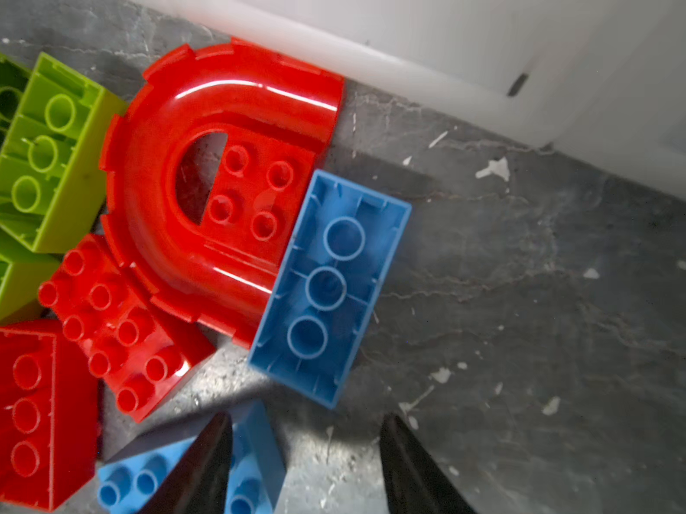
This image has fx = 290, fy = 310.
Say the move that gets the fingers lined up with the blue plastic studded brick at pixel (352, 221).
Right 1.5 centimetres, up 5.6 centimetres.
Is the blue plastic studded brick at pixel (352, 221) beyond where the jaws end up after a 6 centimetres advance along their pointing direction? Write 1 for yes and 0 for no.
0
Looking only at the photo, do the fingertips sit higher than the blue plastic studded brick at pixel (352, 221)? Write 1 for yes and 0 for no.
0.
